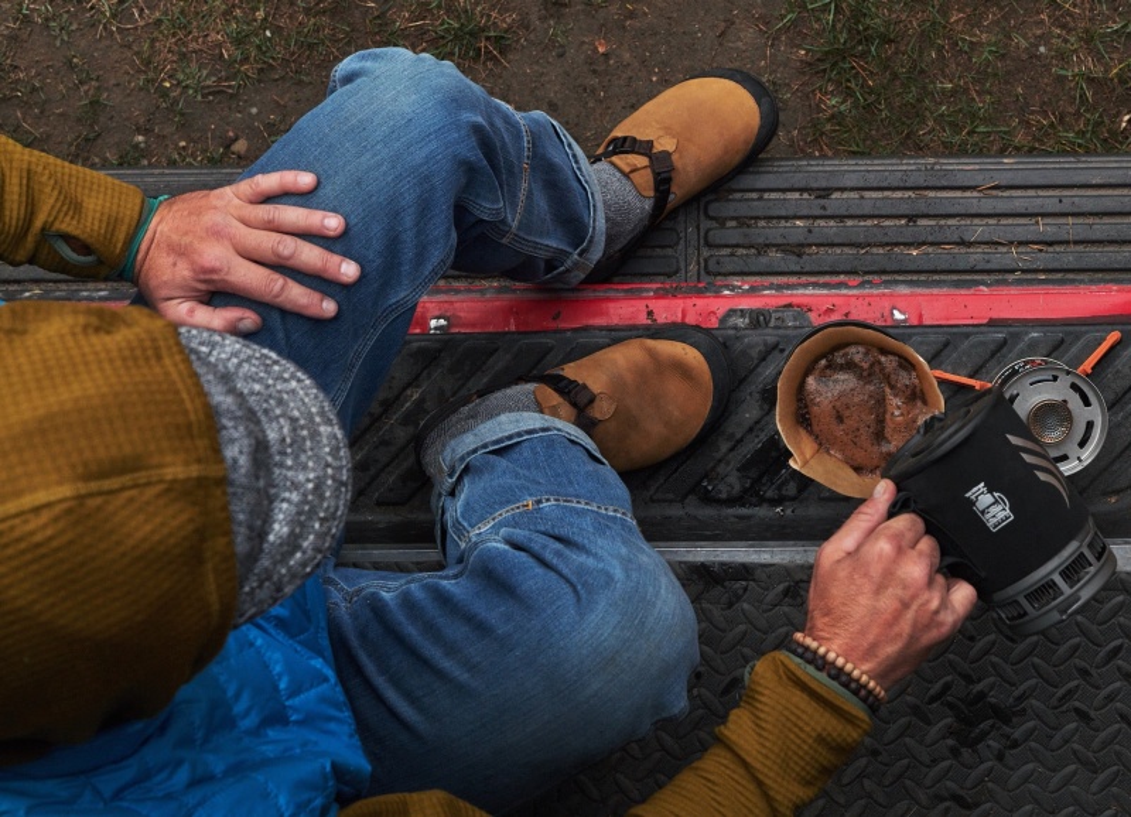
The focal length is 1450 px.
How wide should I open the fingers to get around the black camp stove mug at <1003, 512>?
The black camp stove mug at <1003, 512> has a width of 0.103 m.

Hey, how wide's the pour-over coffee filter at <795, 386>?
The true width of the pour-over coffee filter at <795, 386> is 0.133 m.

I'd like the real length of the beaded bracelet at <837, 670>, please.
Physically, the beaded bracelet at <837, 670> is about 0.078 m in length.

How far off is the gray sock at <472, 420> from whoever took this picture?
Seen from the camera, the gray sock at <472, 420> lies at a depth of 1.210 m.

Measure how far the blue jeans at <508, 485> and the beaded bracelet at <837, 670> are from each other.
Straight-line distance, the blue jeans at <508, 485> to the beaded bracelet at <837, 670>: 0.283 m.

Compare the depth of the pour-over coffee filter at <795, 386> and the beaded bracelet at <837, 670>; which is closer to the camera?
Comparing the pour-over coffee filter at <795, 386> and the beaded bracelet at <837, 670>, the smaller distance from the camera belongs to the beaded bracelet.

